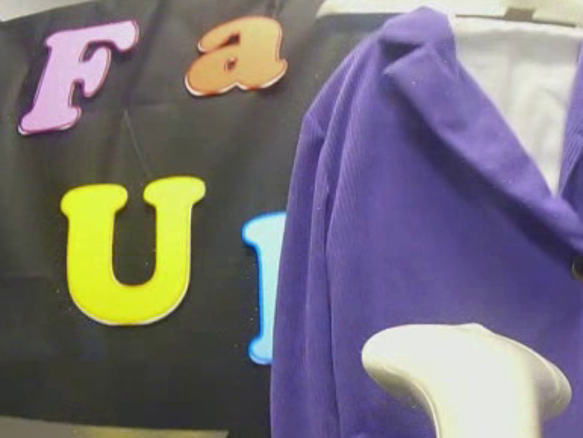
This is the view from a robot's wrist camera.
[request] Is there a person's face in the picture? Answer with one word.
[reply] No
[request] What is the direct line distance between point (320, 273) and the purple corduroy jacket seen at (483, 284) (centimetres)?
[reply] 12.6 cm
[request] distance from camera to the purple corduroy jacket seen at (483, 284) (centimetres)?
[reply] 35.2 cm
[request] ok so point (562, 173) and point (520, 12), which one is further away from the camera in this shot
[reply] point (520, 12)
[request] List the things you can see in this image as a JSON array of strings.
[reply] ["purple corduroy jacket", "white fabric inside the jacket", "black cloth", "pink letter F", "orange letter a", "yellow letter U", "partly hidden light blue letter", "smooth white rounded object"]
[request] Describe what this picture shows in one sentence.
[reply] A purple corduroy jacket hangs in front of a black cloth with colourful letters on it, and a smooth white rounded object is in the foreground at the bottom right.
